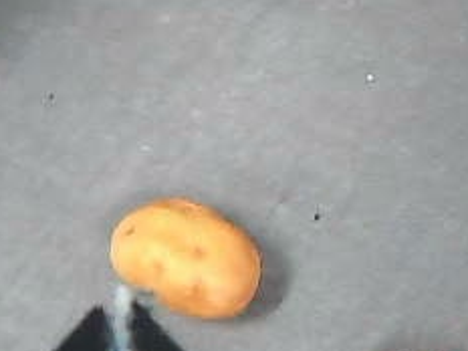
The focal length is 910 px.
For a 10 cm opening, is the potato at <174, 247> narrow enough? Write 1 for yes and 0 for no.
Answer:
1
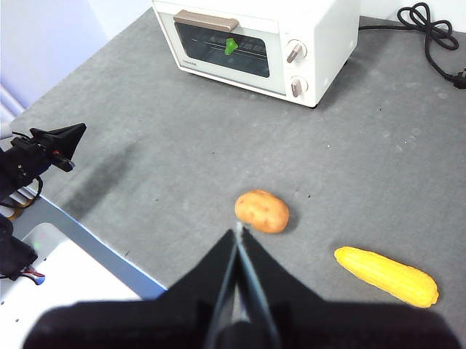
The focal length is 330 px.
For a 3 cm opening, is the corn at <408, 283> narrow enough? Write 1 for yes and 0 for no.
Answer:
0
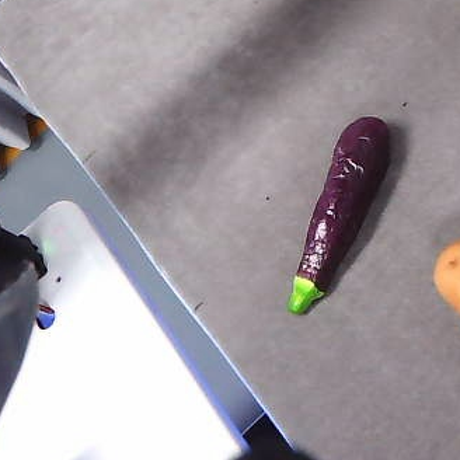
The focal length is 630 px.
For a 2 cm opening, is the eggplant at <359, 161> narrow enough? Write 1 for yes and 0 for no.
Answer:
0
